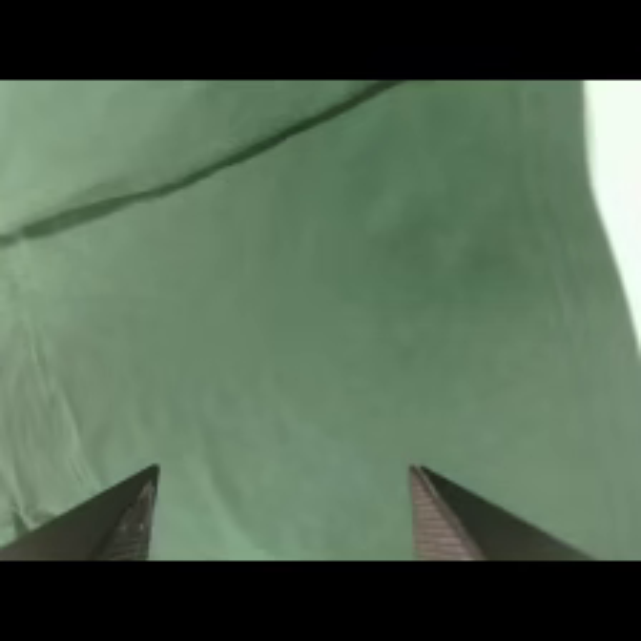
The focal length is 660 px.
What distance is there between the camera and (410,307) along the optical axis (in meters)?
0.246

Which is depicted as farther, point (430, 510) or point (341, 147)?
point (341, 147)

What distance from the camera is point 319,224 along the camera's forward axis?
0.855 feet

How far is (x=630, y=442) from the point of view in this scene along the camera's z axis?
0.209 m

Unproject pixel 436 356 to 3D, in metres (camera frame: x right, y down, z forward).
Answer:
(0.059, 0.000, 0.245)

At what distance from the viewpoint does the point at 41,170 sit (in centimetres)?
36.5

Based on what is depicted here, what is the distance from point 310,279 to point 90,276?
0.510ft

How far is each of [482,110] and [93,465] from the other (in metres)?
0.331

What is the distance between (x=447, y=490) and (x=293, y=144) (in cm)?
14.9

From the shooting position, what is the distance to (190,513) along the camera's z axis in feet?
1.235

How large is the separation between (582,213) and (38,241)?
0.306 metres

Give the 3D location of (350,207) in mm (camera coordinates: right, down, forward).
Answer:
(27, -56, 248)

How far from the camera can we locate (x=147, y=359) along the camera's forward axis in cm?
36.0

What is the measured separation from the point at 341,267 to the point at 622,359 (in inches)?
4.15

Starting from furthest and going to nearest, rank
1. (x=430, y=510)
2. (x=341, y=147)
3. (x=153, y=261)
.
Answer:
(x=153, y=261), (x=341, y=147), (x=430, y=510)

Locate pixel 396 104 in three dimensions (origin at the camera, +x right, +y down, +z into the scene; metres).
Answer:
(0.040, -0.086, 0.223)

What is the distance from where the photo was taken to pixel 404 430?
0.264 m

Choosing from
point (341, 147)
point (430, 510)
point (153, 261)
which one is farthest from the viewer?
point (153, 261)

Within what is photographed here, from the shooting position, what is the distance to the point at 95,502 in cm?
16.4

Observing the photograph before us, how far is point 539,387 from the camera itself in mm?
223

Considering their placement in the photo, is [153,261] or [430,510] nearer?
[430,510]

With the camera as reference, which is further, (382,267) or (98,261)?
(98,261)
